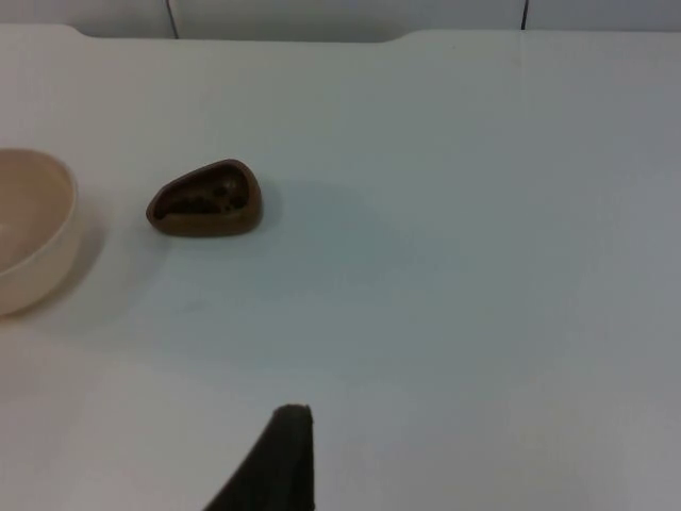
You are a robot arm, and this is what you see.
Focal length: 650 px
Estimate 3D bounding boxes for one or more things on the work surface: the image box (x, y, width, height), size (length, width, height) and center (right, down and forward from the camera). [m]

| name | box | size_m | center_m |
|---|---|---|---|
| brown wooden bowl | [146, 160, 117, 77] | [0.091, 0.053, 0.036] | [-0.111, -0.041, 0.536] |

